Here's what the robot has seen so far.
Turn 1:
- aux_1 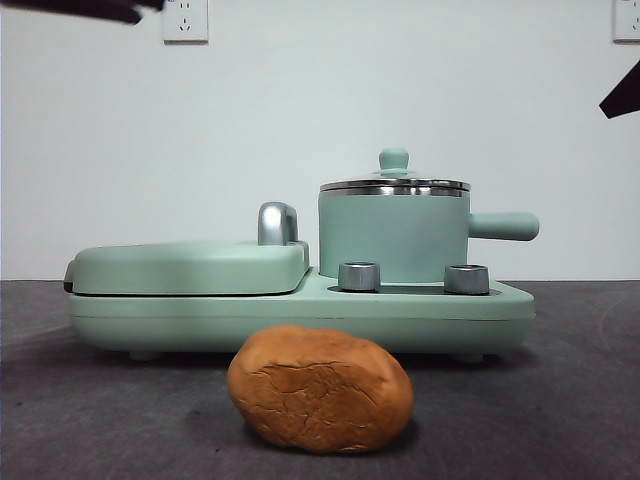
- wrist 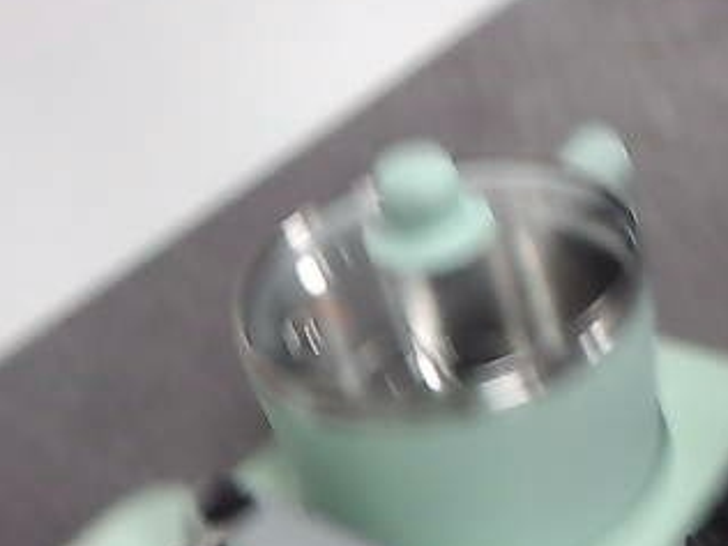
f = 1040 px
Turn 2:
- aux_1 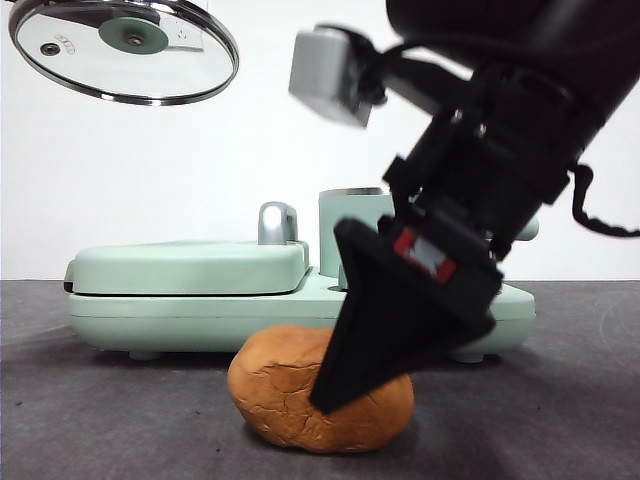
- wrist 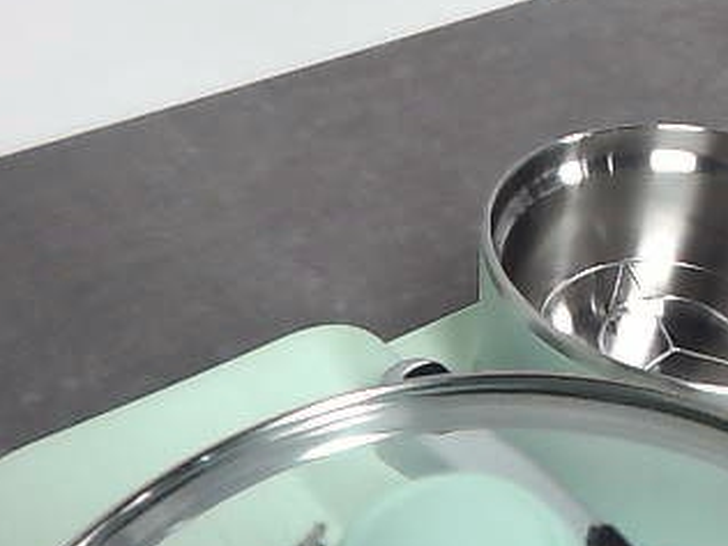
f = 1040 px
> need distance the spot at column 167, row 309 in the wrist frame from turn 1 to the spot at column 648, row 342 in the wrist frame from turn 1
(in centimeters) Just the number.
41.8
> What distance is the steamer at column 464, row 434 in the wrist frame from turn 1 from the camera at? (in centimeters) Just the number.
33.5
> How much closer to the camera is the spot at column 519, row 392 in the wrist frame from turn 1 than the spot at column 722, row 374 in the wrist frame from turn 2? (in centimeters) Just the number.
8.1
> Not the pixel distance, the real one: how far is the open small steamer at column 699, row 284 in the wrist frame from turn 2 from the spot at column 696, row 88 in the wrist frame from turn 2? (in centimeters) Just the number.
33.7
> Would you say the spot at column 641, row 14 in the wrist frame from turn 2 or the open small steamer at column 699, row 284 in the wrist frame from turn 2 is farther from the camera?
spot at column 641, row 14 in the wrist frame from turn 2
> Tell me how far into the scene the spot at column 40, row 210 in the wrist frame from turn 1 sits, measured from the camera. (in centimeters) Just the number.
74.2
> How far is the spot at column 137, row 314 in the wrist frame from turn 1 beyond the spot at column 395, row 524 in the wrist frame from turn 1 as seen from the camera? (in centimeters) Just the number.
36.2
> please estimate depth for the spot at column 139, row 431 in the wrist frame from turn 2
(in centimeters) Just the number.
38.7
